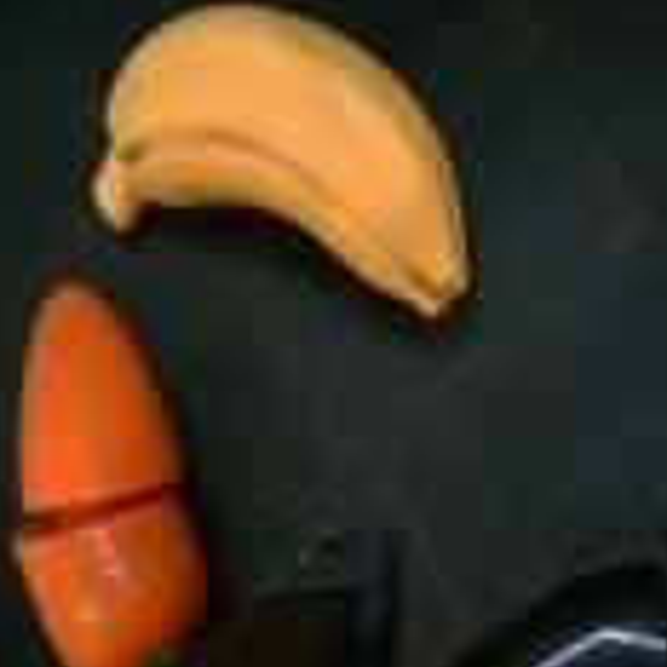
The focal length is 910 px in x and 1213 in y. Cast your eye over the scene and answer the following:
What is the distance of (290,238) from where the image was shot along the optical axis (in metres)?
0.222

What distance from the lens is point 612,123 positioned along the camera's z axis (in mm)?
207

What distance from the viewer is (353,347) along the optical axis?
0.214 metres

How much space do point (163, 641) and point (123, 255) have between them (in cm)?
7.4

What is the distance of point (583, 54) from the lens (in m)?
0.211

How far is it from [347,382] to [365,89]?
5.1 centimetres

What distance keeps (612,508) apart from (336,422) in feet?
0.214

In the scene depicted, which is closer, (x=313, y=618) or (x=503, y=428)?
(x=313, y=618)

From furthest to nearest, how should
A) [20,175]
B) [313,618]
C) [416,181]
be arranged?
[20,175] → [416,181] → [313,618]

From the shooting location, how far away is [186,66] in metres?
0.208

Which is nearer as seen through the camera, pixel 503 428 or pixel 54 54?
pixel 503 428

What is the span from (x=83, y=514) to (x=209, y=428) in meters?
0.035

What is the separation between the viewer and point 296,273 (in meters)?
0.220

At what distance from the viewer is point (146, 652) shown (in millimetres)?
193

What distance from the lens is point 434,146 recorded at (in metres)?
0.196

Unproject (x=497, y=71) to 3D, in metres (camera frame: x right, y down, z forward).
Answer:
(0.039, -0.047, 0.216)

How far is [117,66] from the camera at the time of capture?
9.45 inches

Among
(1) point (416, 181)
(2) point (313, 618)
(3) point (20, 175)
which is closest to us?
(2) point (313, 618)

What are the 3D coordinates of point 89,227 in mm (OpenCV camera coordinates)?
(-58, -19, 235)

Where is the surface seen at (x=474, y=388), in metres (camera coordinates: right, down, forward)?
(0.032, 0.009, 0.206)

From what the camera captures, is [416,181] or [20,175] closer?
[416,181]

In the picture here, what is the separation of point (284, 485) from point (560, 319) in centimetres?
7.0
